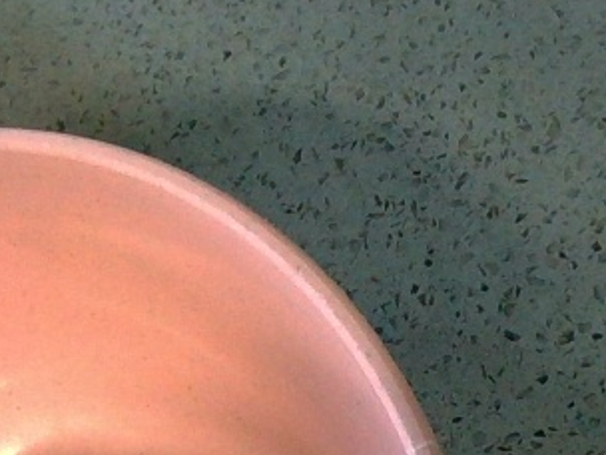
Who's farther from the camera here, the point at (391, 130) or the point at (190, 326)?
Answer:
The point at (391, 130).
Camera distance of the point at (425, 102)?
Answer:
~18.2 centimetres.
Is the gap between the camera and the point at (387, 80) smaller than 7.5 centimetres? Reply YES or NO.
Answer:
NO.
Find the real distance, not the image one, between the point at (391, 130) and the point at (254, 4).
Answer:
~5.1 centimetres.
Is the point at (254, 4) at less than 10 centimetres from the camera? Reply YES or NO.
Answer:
NO.
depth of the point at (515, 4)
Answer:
~18.5 centimetres.
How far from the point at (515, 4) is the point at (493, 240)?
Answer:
~5.7 centimetres.
